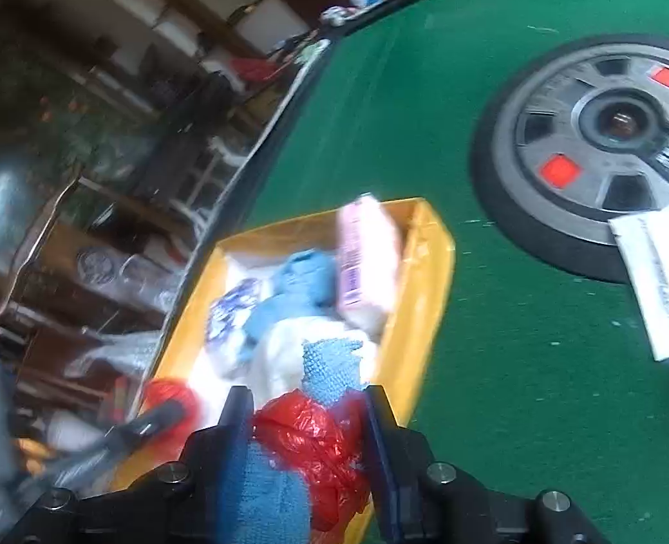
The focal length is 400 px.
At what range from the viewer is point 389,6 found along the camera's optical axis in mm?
533

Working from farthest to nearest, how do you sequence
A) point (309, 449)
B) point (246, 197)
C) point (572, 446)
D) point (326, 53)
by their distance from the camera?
point (326, 53), point (246, 197), point (572, 446), point (309, 449)

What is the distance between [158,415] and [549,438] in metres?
0.228

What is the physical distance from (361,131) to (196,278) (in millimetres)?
245

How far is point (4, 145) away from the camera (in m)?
2.028

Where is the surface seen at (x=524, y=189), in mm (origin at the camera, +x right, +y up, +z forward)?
(115, 51, 216)

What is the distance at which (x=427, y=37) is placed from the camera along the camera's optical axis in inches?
15.93

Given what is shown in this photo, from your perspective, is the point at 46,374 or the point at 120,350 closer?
the point at 120,350

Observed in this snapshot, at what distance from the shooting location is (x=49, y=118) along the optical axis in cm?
229.6

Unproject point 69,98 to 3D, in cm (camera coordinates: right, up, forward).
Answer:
(-205.7, 142.9, 241.2)

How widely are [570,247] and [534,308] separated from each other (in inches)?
1.52

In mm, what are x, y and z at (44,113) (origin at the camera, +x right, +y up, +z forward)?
(-2173, 1271, 2262)

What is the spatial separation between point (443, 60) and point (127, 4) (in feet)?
10.319

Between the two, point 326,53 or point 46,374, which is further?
point 46,374

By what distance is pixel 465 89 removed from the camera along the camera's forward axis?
0.307 metres

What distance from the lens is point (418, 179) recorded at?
0.287 meters

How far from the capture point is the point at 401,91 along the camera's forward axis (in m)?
0.372

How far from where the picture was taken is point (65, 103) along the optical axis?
2.388 m

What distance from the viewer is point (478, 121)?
0.902ft

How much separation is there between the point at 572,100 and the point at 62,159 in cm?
314.5

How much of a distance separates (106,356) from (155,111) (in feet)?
9.649

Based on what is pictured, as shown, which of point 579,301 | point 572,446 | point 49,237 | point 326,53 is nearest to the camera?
point 572,446

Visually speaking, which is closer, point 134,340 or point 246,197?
point 246,197
